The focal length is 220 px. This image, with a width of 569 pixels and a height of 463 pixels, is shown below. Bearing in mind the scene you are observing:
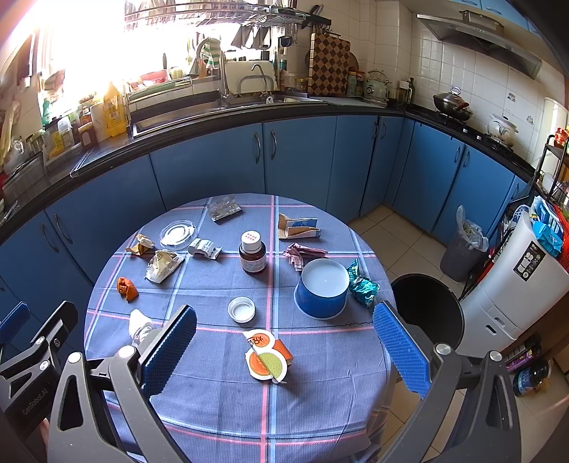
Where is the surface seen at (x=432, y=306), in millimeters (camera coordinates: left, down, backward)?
(-389, 170, -459)

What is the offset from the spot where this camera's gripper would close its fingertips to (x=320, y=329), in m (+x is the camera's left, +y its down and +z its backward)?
(-0.051, 0.091, -0.167)

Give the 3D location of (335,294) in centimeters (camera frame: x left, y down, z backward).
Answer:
(-6.9, 7.0, -28.3)

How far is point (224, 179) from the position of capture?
68.4 cm

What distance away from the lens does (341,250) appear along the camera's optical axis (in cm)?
41.3

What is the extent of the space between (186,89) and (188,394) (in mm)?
1177

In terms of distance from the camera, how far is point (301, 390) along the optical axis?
0.758 ft

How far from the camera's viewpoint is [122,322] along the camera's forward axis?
0.919 ft

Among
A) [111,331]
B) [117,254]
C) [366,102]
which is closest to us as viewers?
[111,331]

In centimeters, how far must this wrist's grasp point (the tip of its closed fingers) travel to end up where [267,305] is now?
20.8

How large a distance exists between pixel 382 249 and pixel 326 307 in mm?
1124

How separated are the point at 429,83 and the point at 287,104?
1.52 meters

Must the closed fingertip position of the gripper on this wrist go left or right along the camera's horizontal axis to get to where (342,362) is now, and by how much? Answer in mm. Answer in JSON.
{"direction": "right", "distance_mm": 78}

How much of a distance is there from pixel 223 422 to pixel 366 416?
179mm

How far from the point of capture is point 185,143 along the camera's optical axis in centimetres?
53.2

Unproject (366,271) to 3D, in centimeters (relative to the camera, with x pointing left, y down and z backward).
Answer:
(-15.0, 5.4, -37.4)

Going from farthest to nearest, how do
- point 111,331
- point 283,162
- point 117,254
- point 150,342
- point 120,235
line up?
point 283,162
point 120,235
point 117,254
point 111,331
point 150,342

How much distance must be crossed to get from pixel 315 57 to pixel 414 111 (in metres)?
0.85

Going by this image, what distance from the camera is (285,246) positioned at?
0.42 meters

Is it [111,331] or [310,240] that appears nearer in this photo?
[111,331]

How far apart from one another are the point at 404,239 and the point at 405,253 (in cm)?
13.1

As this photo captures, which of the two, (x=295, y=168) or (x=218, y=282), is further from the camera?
(x=295, y=168)

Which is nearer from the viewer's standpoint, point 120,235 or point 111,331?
point 111,331

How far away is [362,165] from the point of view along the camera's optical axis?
112.8 cm

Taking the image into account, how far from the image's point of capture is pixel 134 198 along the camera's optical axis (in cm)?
51.9

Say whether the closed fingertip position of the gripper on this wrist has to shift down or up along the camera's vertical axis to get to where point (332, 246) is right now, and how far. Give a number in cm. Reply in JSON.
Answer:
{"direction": "up", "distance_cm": 2.8}

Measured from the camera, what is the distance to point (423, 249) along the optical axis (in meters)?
1.27
